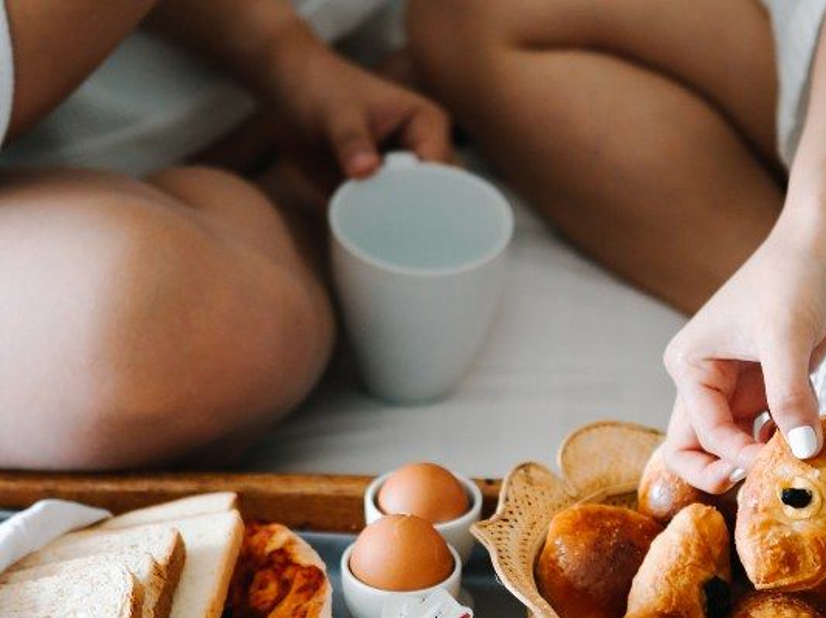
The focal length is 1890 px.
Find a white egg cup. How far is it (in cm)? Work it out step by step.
Location: (447, 527)
Edge pixels: (363, 494), (474, 522)
Span in pixels = sqrt((474 - 363)^2 + (522 - 494)^2) = 114 px
True span: about 5.1 cm
Distance from the camera = focal length * true span / span in pixels = 1890 * 5.1 / 114 = 84.6 cm
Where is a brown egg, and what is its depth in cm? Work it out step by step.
Location: (400, 555)
Edge pixels: (351, 552), (453, 556)
Span in pixels = sqrt((453 - 351)^2 + (556 - 552)^2) = 102 px
True span: about 4.3 cm
Distance from the camera = focal length * true span / span in pixels = 1890 * 4.3 / 102 = 79.7 cm
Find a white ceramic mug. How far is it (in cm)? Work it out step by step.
Location: (417, 273)
Edge pixels: (411, 400), (420, 161)
Span in pixels = sqrt((420 - 411)^2 + (400 - 161)^2) = 239 px
True span: about 12.9 cm
Distance from the camera = focal length * true span / span in pixels = 1890 * 12.9 / 239 = 102.0 cm
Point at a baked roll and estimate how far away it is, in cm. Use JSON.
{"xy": [805, 507], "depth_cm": 73.4}
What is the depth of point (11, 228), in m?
0.889
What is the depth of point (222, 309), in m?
0.904
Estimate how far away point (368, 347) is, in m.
1.013
